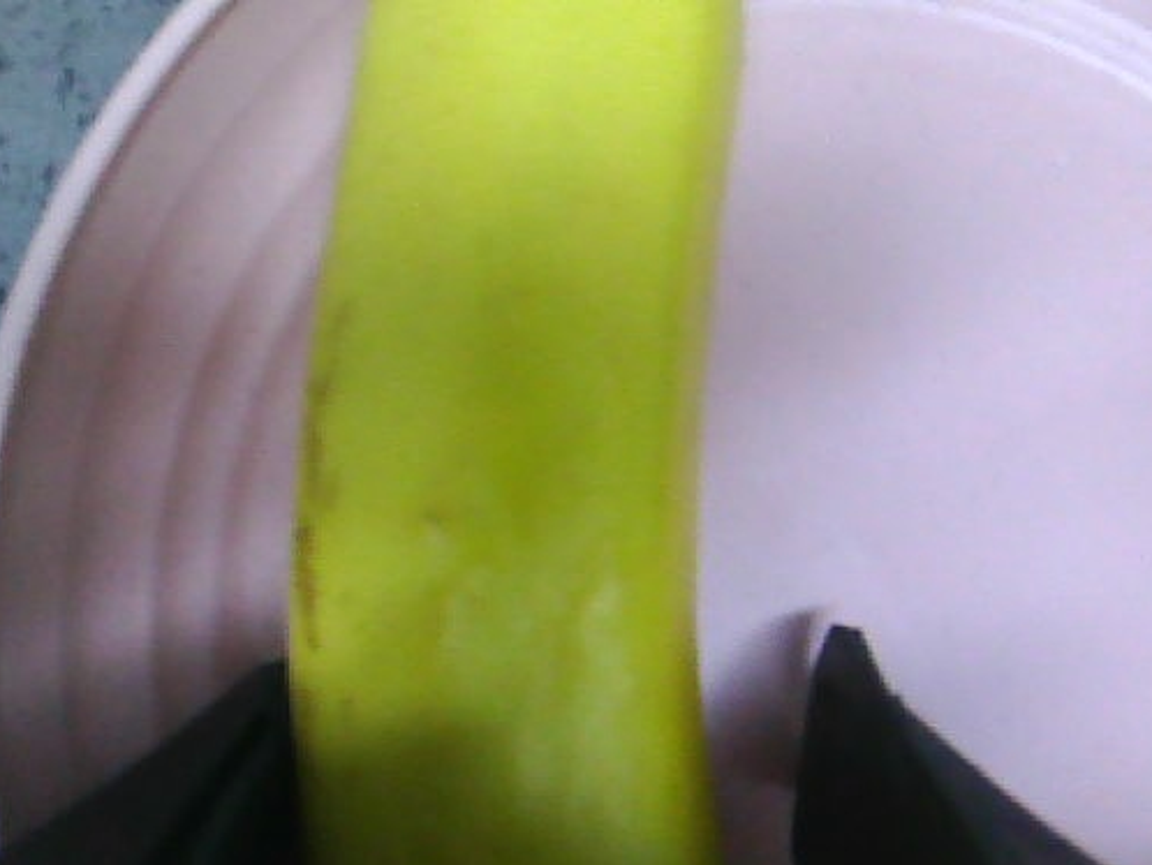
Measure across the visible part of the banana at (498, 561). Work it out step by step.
Actual span ~ 3.5 cm
Endpoints: (294, 575), (693, 548)
Span in the image = sqrt((693 - 294)**2 + (575 - 548)**2) = 400 px
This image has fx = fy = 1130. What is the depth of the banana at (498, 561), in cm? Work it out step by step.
Depth = focal length * actual span / span in the image = 1130 * 3.5 / 400 = 9.9 cm
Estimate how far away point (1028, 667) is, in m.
0.140
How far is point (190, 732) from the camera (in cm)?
9.8
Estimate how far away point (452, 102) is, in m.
0.102
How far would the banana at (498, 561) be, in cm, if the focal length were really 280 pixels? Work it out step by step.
Depth = focal length * actual span / span in the image = 280 * 3.5 / 400 = 2.5 cm
